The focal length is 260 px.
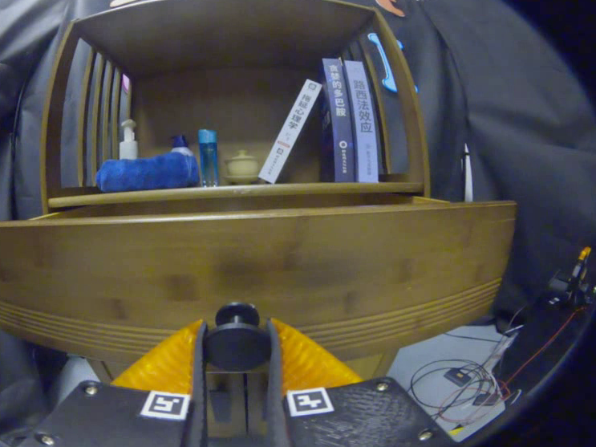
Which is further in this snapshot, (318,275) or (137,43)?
(137,43)

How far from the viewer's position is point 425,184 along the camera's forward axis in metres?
0.359

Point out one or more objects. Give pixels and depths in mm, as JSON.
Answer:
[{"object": "towel", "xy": [146, 172], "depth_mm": 363}, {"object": "drawer", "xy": [240, 270], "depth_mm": 157}, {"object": "knob", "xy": [237, 342], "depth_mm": 125}, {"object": "cup", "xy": [242, 164], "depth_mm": 553}]

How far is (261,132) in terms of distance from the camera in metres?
0.645

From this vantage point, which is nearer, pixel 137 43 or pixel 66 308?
pixel 66 308

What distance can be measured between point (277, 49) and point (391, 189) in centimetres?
46.9

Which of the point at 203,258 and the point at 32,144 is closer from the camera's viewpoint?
the point at 203,258

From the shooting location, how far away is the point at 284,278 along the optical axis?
0.164m

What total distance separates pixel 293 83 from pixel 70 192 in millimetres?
630

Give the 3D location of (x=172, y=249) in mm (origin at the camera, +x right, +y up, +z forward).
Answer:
(-75, -18, 146)

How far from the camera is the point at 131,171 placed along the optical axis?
13.70 inches

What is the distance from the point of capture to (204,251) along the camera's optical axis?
5.93 inches

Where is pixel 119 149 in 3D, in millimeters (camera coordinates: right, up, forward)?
(-400, 201, 480)

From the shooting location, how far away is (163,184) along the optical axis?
38.8cm

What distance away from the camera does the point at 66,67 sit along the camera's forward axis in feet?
0.692

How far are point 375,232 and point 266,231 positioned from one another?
75 millimetres

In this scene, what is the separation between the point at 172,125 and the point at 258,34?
1.147 feet

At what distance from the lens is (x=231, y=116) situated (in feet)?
2.023
